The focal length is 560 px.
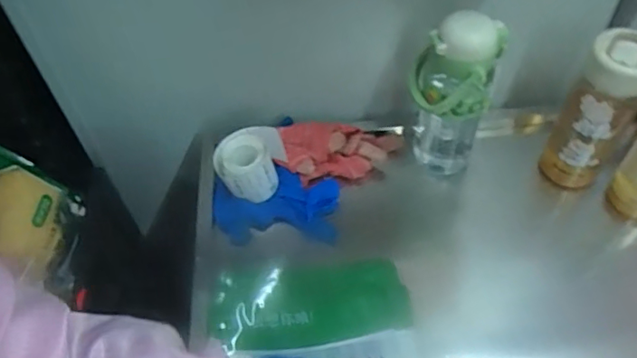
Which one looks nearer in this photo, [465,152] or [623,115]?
[623,115]

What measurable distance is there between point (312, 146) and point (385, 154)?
100 mm

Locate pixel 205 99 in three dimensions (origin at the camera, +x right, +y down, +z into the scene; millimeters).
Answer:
(-174, -122, 860)

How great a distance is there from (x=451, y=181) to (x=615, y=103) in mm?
225

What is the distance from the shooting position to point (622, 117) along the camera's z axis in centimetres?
60.9

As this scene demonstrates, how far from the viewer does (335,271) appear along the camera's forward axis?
0.643 m

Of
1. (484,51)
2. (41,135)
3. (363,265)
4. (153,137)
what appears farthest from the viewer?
(153,137)

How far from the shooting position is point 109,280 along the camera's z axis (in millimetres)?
798

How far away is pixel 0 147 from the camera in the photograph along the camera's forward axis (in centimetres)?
70.6

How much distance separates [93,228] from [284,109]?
0.333 metres

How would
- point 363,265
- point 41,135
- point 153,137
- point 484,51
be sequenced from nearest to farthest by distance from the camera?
point 484,51
point 363,265
point 41,135
point 153,137

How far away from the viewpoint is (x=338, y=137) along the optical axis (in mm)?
740

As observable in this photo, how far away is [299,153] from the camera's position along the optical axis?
73.1 cm

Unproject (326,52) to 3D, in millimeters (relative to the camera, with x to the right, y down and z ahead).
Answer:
(10, -171, 753)

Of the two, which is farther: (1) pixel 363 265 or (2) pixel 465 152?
(2) pixel 465 152

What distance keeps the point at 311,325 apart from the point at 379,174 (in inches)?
9.59

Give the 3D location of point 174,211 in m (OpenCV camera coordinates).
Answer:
(-0.256, 0.057, 0.987)

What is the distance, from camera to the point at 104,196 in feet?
2.605

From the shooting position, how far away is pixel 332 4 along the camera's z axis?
25.19 inches

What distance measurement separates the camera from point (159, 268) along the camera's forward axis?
0.969 m

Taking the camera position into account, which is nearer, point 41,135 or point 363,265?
point 363,265

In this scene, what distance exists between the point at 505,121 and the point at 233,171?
1.281ft

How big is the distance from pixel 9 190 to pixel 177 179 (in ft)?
1.050
